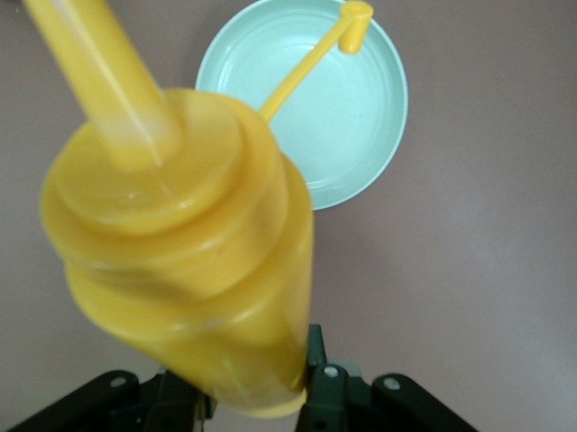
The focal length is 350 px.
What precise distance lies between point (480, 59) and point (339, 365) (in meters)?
0.34

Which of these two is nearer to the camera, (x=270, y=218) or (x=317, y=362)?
(x=270, y=218)

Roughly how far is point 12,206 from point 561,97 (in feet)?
1.97

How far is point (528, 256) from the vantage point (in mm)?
431

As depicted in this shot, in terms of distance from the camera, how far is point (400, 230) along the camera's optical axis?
1.353 feet

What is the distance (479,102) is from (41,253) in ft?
1.72

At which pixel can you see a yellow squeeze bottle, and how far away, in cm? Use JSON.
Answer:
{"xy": [180, 253], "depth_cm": 5.7}

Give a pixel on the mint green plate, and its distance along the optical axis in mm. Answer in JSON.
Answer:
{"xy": [347, 117], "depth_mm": 350}

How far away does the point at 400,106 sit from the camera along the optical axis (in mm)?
326

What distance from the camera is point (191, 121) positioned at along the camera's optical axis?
0.06 meters

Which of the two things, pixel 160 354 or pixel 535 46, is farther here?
pixel 535 46

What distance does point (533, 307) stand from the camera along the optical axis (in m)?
0.47

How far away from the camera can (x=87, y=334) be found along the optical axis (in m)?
0.48

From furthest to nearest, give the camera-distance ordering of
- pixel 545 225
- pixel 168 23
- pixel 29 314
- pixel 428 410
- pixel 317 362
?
pixel 29 314 → pixel 545 225 → pixel 168 23 → pixel 317 362 → pixel 428 410

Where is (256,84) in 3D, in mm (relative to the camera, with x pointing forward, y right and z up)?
(333, -33, 128)

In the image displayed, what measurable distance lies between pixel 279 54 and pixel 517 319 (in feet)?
1.52

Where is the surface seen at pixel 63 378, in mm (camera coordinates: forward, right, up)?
(518, -341, -242)

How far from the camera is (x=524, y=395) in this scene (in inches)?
21.57

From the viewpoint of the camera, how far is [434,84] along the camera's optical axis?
0.34 meters
